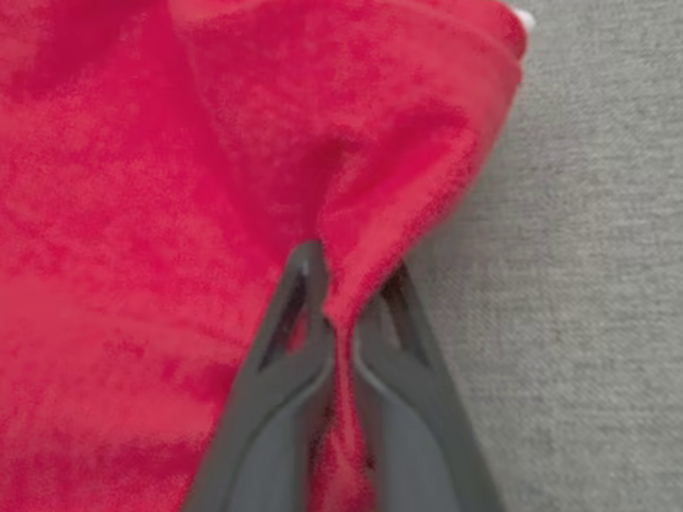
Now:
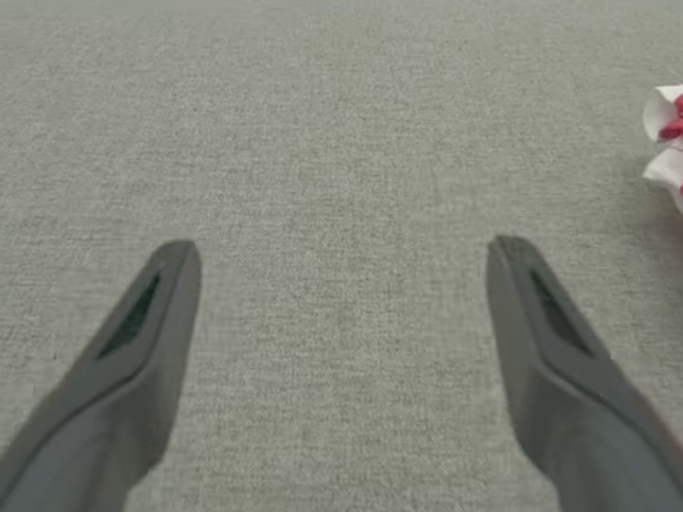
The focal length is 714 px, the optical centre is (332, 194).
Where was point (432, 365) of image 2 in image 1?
out of view
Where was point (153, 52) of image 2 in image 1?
out of view
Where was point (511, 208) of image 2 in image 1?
out of view
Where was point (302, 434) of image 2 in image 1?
out of view
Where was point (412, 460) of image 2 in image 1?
out of view
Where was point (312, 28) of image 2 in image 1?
out of view
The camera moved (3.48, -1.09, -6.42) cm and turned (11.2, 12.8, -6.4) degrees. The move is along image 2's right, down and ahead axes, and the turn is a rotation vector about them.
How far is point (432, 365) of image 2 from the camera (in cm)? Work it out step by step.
Match in image 1: out of view, so can't triangulate
Estimated depth ~ 19.0 cm
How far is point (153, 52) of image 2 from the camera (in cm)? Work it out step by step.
Match in image 1: out of view, so can't triangulate
Estimated depth ~ 34.3 cm
